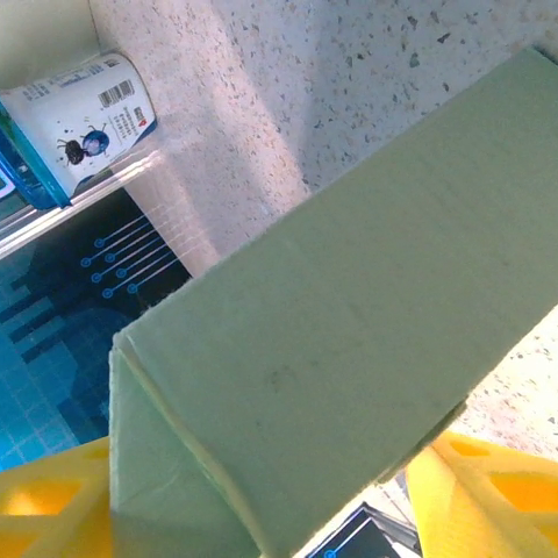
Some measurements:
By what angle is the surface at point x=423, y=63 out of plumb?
about 90 deg
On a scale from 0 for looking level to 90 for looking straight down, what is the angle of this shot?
about 16 deg
